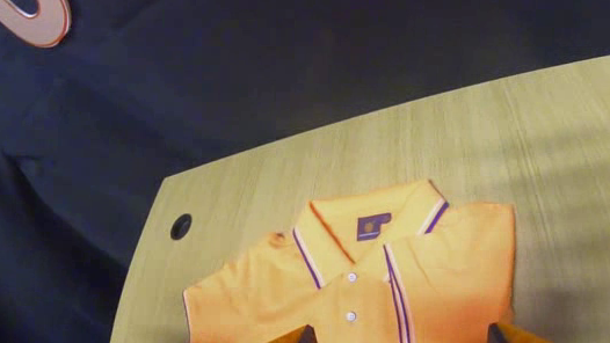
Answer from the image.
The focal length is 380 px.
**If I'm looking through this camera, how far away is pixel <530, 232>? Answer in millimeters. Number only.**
266

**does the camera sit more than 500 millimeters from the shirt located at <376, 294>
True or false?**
False.

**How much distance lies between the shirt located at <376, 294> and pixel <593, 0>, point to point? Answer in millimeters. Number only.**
402

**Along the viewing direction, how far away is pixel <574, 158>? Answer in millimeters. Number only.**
279

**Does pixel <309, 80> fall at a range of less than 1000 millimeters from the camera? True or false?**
True.

